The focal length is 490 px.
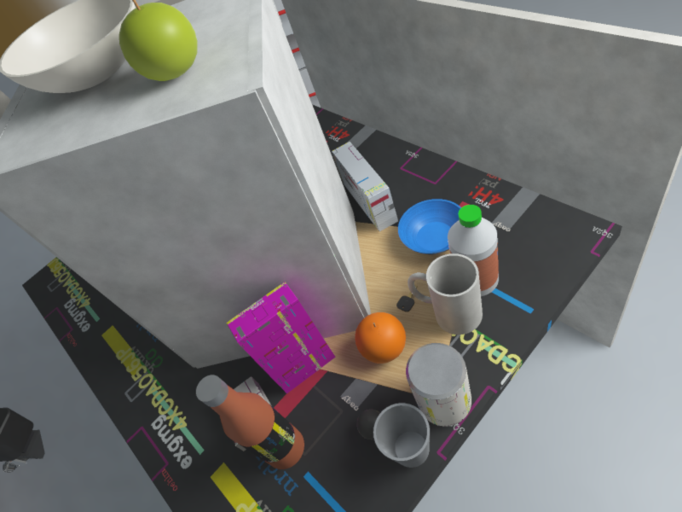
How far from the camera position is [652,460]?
45.32 inches

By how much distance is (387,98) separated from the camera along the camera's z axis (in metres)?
1.224

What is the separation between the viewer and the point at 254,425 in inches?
22.69

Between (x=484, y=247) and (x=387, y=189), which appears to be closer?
(x=484, y=247)

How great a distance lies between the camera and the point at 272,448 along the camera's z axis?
623 mm

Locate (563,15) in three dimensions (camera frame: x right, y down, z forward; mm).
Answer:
(1039, -1119, 2262)

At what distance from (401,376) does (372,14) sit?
2.532ft

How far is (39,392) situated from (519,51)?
1908 mm

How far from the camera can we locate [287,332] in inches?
26.00

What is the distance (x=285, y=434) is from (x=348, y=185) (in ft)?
1.624

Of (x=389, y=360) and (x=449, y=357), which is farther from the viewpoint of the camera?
(x=389, y=360)

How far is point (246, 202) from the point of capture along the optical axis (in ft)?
1.772

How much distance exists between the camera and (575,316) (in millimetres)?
1334

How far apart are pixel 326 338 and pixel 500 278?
0.295 m

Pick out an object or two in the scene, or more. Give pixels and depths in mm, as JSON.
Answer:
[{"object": "mug", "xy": [452, 281], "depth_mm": 738}, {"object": "box", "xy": [281, 338], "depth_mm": 661}, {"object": "bottle", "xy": [476, 245], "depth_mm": 670}]

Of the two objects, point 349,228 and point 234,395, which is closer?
point 234,395

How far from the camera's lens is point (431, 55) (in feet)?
3.312

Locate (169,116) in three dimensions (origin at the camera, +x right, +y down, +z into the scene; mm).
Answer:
(-160, -130, 452)
